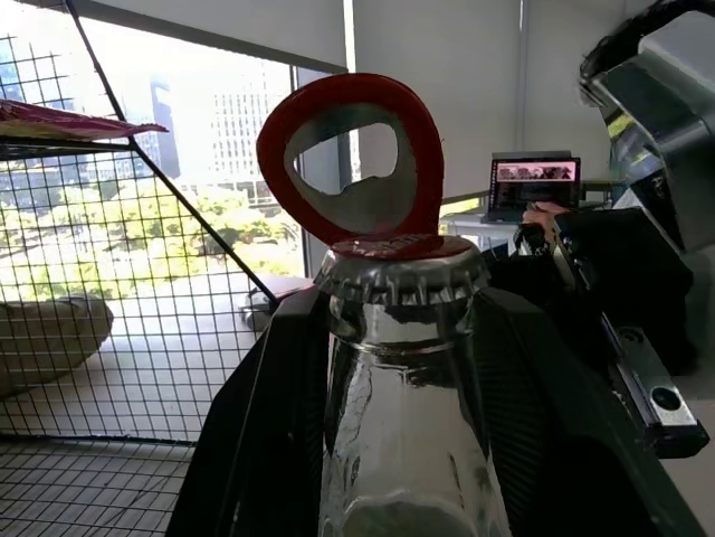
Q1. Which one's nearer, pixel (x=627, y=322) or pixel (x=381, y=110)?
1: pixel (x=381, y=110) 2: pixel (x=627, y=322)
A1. 1

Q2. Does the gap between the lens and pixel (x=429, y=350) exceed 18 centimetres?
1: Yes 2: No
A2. 2

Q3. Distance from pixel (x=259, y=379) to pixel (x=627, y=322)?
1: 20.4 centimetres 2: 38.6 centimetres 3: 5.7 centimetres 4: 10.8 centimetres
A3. 4

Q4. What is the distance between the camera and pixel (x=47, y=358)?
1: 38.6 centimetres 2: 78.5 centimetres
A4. 1

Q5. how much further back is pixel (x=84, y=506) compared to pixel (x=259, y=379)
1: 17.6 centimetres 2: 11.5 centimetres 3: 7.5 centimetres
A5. 1

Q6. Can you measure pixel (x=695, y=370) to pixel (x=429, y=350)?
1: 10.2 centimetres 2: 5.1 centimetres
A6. 1

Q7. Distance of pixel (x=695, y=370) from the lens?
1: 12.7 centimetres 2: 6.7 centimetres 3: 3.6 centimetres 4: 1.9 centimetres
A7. 1

